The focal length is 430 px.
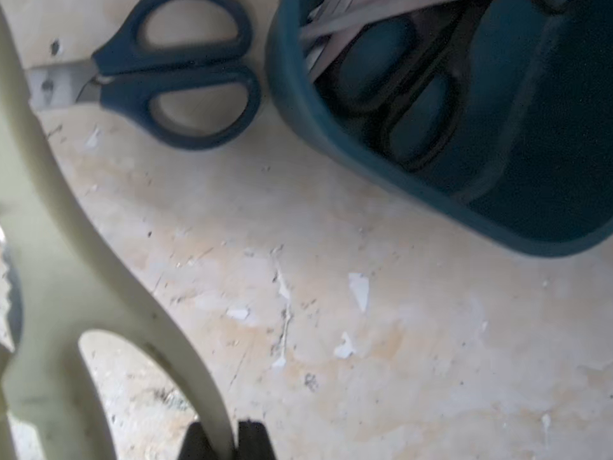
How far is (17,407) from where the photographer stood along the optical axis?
7.1cm

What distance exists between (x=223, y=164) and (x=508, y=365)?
19.2 centimetres

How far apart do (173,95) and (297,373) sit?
0.457ft

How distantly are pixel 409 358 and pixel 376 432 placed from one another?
40mm

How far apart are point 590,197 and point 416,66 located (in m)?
0.087

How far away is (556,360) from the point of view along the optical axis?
0.937ft

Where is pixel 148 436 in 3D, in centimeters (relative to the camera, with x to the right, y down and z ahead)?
(-7.4, 9.0, 19.3)

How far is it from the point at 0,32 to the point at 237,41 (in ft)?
0.455

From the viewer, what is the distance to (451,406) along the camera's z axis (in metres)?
0.261

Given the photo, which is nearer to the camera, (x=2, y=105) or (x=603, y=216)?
(x=2, y=105)

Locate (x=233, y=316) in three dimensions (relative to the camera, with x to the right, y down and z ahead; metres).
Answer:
(-0.036, 0.038, 0.204)

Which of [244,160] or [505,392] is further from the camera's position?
[505,392]

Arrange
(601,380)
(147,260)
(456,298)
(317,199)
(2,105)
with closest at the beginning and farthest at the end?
(2,105), (147,260), (317,199), (456,298), (601,380)

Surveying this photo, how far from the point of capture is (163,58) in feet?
0.560

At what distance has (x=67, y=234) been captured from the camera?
0.064 meters

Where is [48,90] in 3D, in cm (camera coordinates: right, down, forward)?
(-10.8, -5.5, 15.9)

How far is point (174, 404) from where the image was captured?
0.646 ft

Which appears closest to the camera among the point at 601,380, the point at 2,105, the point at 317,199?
the point at 2,105

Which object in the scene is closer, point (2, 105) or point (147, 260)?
point (2, 105)

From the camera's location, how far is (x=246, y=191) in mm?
200

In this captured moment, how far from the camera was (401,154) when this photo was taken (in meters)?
0.225

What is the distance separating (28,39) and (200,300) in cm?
13.0

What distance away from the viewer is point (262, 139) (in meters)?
0.200
